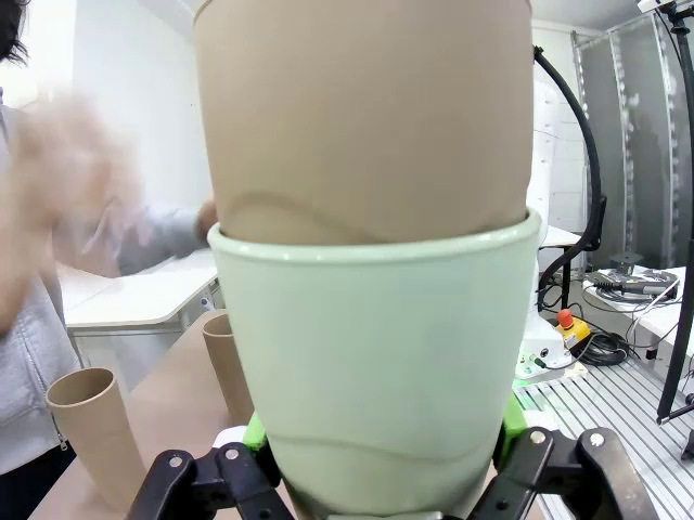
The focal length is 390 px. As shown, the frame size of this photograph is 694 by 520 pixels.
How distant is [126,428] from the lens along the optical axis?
0.35m

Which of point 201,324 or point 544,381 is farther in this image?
point 201,324

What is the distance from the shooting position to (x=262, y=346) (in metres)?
0.08

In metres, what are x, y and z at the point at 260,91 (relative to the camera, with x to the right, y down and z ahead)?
(-0.015, -0.030, 0.062)

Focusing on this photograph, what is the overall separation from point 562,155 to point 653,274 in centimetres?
301.4

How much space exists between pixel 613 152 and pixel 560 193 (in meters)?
0.73

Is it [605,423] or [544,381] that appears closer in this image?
[605,423]

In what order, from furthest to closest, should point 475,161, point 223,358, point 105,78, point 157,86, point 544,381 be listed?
point 157,86 > point 105,78 > point 544,381 > point 223,358 > point 475,161

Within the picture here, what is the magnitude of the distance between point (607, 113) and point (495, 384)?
4.06 metres

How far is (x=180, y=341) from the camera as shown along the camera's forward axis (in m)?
0.83

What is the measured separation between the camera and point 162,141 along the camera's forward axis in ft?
8.48

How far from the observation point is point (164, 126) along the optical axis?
2604 mm

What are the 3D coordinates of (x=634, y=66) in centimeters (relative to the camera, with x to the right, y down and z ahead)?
(245.1, -173.2, 240.5)

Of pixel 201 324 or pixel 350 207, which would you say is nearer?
pixel 350 207

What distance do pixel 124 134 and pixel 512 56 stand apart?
2.56m

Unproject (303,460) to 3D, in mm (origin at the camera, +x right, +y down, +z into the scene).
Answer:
(-11, 48, 90)

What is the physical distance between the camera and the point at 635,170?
2733 millimetres

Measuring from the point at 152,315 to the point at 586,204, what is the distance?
13.019 feet

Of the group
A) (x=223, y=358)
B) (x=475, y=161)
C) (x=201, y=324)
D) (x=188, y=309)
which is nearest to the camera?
(x=475, y=161)

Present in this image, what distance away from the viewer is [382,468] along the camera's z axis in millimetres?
84

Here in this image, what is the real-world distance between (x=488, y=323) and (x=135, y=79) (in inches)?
110.63

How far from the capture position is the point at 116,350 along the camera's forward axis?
181.6cm

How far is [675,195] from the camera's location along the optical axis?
2.28 m
